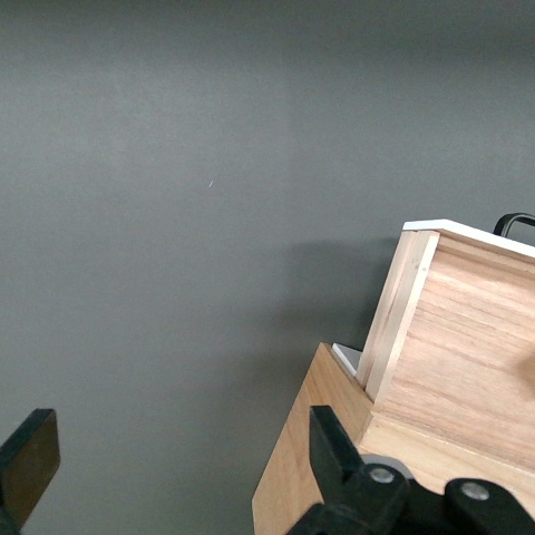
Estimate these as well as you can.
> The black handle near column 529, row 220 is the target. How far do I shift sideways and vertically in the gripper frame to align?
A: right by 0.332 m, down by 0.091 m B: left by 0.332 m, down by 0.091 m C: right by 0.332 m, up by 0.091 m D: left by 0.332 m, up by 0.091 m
C
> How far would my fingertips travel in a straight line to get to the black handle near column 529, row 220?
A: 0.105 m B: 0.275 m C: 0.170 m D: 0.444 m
D
